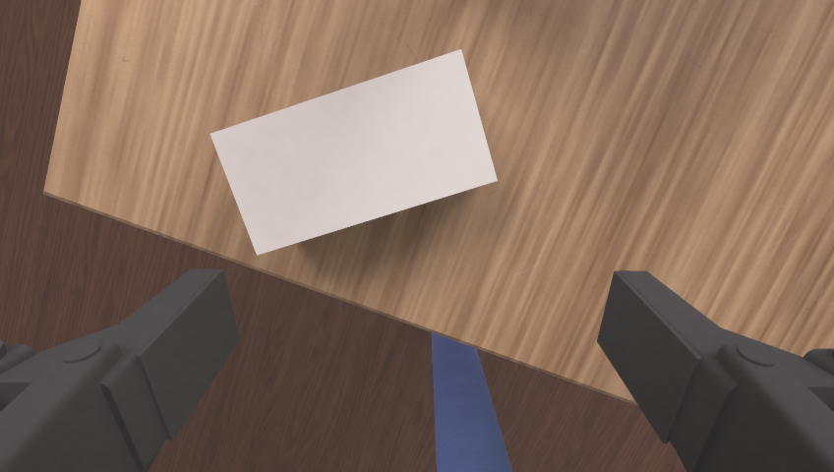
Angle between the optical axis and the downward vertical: 9°
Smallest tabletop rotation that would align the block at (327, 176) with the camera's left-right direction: 17°
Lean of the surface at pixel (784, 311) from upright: 90°
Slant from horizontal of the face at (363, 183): 0°
